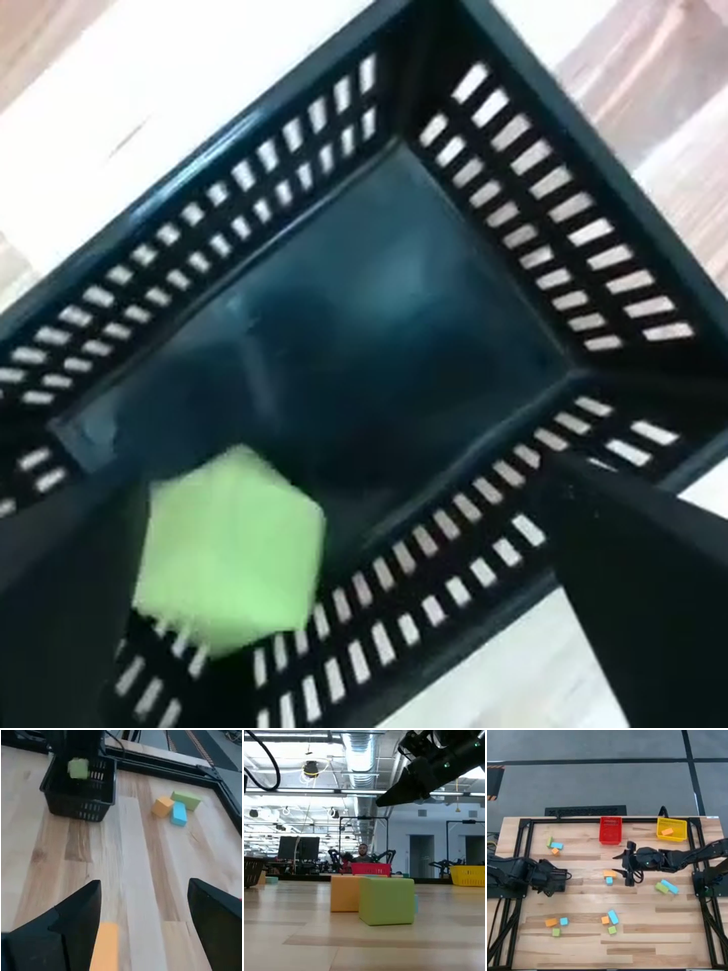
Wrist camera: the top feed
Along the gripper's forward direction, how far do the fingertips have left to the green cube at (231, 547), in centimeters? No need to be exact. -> 2 centimeters
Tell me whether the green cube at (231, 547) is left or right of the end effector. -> left
